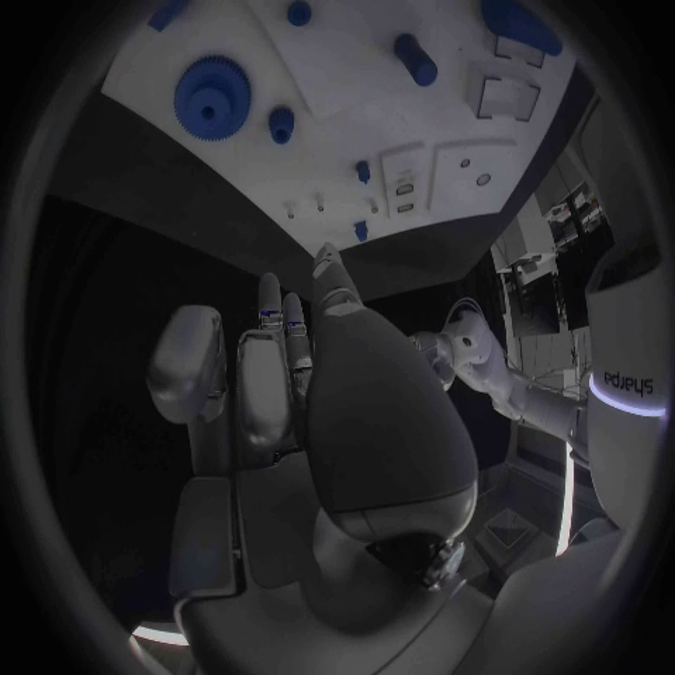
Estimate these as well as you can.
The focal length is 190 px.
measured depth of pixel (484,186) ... 18.8 centimetres
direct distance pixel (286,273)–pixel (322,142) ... 30.1 centimetres
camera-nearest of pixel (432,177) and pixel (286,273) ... pixel (432,177)
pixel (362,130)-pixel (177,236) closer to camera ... pixel (362,130)
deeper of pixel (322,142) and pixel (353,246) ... pixel (353,246)
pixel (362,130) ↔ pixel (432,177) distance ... 11.4 centimetres
